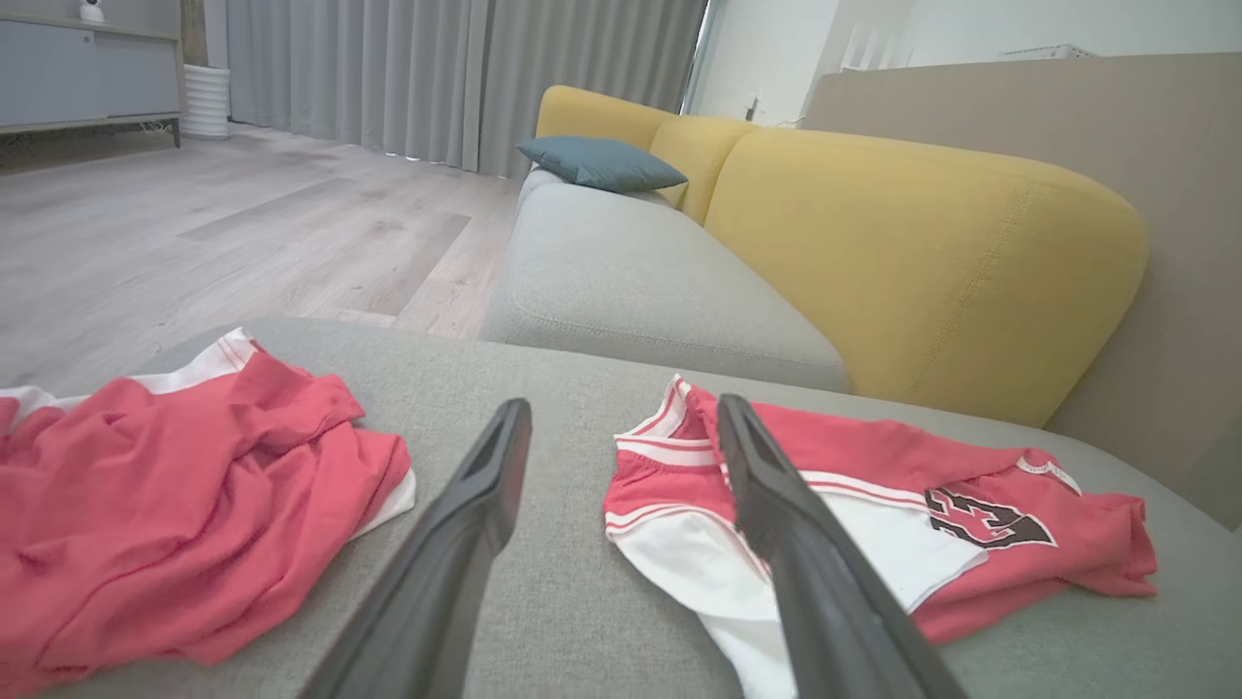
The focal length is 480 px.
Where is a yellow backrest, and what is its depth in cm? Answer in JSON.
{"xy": [922, 251], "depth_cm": 68.6}
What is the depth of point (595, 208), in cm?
120.0
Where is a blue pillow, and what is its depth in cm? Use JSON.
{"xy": [602, 164], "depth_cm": 160.1}
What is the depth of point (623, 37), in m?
3.15
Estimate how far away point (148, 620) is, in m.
0.15
